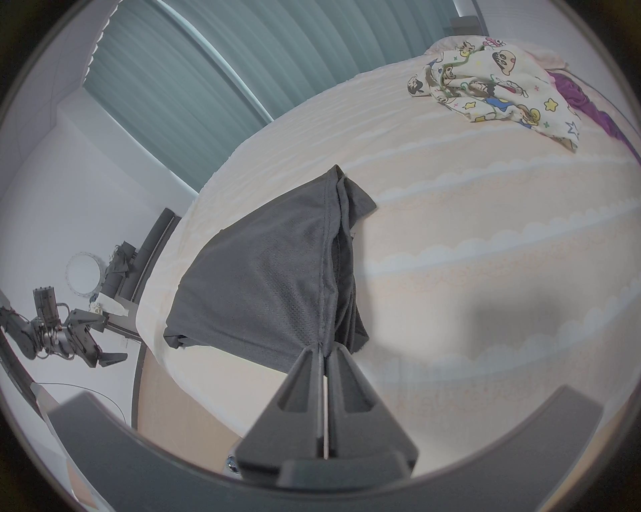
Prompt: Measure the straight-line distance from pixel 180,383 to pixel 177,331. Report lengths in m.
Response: around 0.10 m

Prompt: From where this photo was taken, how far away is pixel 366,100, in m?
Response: around 0.35 m

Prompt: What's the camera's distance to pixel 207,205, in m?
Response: around 0.56 m

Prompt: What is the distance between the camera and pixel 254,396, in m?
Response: around 0.12 m

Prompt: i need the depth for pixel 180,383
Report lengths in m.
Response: around 0.19 m

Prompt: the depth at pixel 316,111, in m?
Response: around 0.52 m

